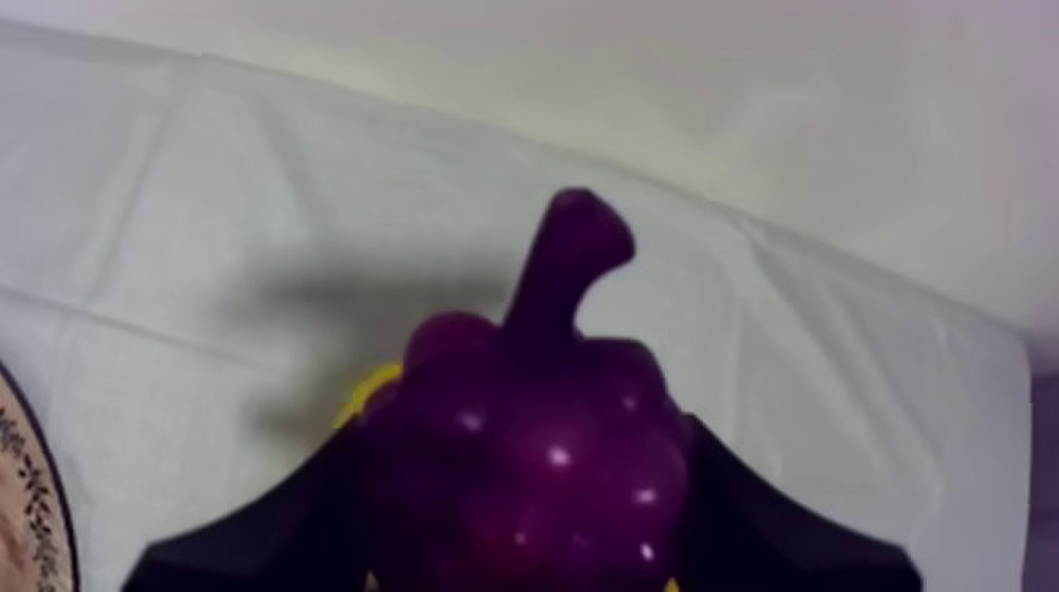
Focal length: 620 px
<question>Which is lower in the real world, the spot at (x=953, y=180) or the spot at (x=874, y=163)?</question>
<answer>spot at (x=874, y=163)</answer>
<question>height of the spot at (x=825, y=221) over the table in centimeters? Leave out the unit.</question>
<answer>2.0</answer>
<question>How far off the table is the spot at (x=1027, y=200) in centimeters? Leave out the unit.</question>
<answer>14.7</answer>
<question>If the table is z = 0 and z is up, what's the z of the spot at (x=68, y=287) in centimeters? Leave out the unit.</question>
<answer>0.0</answer>
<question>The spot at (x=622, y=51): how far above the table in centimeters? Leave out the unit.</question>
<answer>9.4</answer>
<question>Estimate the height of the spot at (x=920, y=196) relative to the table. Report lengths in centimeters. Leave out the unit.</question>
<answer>9.1</answer>
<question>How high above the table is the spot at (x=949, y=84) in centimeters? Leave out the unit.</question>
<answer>18.8</answer>
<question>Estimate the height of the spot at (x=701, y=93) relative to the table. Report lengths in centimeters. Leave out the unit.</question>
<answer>8.7</answer>
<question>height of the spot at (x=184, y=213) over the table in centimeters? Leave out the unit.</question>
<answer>0.0</answer>
